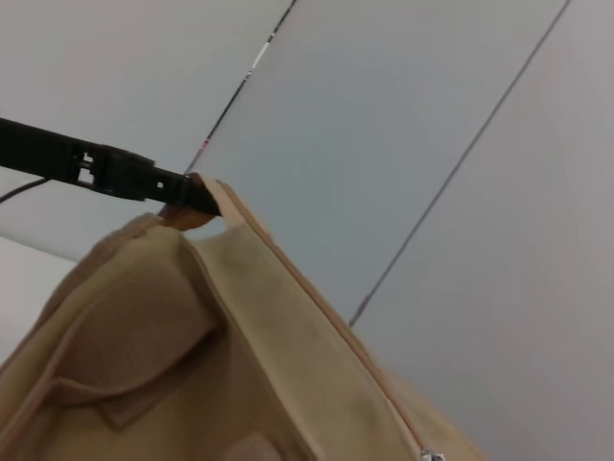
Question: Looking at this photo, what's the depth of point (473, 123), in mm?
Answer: 562mm.

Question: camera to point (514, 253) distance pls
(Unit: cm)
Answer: 49cm.

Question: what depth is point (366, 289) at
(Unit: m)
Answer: 0.57m.

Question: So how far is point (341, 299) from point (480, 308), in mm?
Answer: 148mm.

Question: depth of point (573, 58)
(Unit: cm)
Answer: 52cm.

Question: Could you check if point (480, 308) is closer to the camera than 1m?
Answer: Yes.

